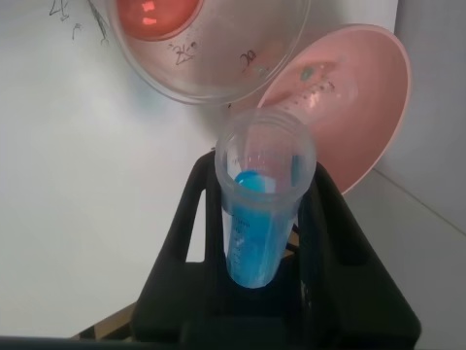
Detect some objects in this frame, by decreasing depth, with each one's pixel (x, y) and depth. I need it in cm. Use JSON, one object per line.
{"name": "pink bowl", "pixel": [349, 142], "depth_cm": 29.3}
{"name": "clear plastic container", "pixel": [190, 52], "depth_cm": 22.6}

